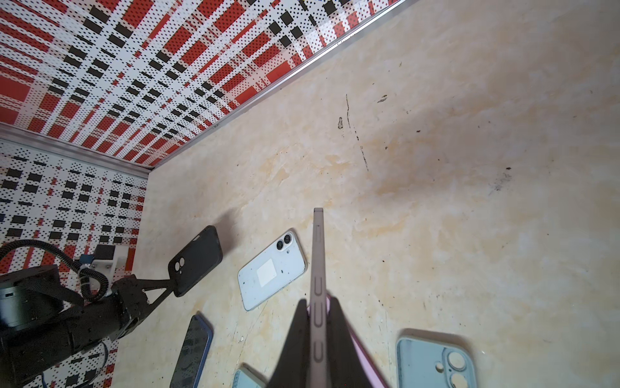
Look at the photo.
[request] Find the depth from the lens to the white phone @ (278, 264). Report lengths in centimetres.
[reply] 36.4 centimetres
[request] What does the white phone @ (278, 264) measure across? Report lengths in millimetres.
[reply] 72 millimetres
